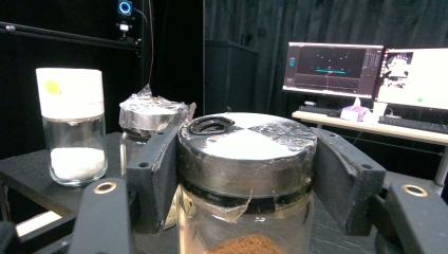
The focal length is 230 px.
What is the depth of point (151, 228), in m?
0.071
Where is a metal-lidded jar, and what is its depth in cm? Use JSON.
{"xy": [246, 151], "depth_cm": 7.1}
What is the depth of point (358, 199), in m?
0.068
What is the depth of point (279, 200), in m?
0.070
